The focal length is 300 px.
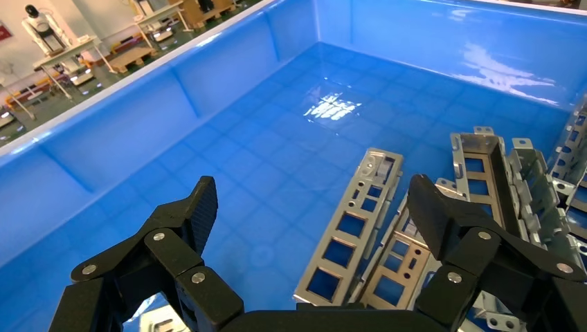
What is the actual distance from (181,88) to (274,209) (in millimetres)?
157

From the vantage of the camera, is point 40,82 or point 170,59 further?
point 40,82

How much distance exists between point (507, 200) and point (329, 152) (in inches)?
5.37

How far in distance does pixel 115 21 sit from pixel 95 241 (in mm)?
5569

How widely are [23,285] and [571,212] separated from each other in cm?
40.0

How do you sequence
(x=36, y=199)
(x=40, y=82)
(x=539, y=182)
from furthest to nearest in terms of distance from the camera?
(x=40, y=82), (x=36, y=199), (x=539, y=182)

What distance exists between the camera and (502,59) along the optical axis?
0.266 m

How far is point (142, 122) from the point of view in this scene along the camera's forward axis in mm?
282

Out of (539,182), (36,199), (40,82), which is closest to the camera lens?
(539,182)

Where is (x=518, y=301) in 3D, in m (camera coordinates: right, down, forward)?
(0.073, 0.043, 0.097)

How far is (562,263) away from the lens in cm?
9.2

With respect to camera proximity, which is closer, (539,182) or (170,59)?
(539,182)

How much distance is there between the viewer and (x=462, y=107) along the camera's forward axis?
27.8 cm

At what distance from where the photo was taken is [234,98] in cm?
34.6

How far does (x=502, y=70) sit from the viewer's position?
0.269 m

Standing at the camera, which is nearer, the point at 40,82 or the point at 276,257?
the point at 276,257

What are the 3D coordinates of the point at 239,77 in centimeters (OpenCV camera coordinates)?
(-6.2, -10.4, 33.9)

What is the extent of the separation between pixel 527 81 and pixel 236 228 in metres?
0.280

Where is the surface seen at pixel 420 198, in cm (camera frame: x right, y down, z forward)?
(6.1, 1.4, 14.6)

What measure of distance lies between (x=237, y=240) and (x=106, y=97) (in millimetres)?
166

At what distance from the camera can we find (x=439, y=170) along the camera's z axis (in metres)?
0.239

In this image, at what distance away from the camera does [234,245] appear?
22.8cm

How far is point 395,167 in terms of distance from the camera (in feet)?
0.712
